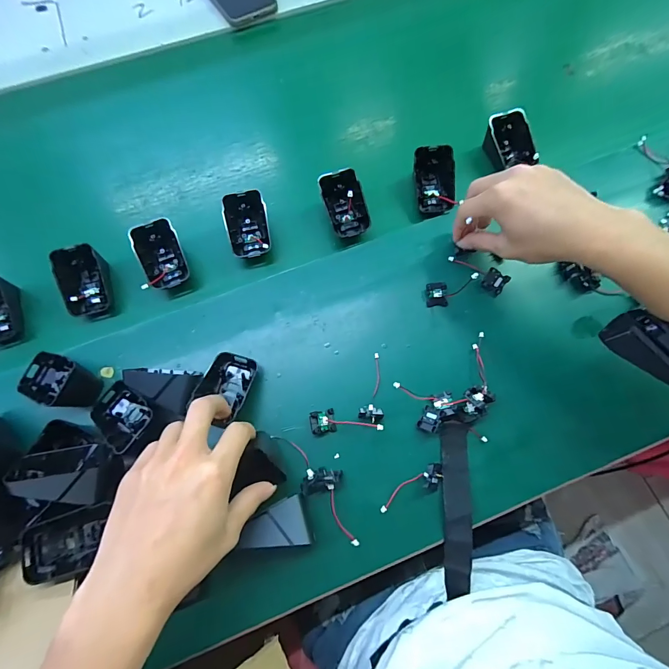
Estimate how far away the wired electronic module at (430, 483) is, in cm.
32.8
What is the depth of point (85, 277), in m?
0.36
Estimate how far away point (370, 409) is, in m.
0.34
